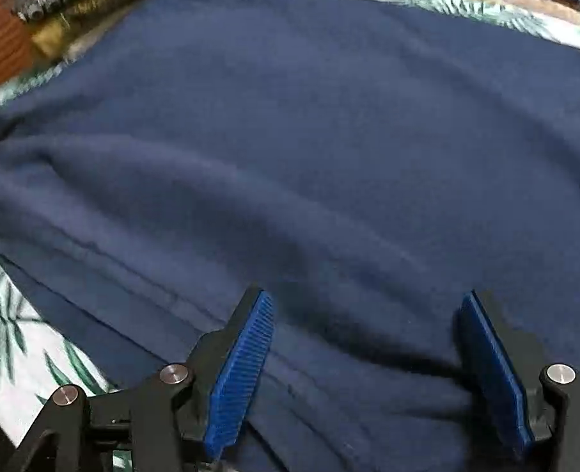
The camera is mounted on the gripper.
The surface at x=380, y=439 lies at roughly 11.6 cm from the camera.
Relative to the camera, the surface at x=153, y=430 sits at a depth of 7.3 cm.
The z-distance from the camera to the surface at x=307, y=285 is 15.0 cm.
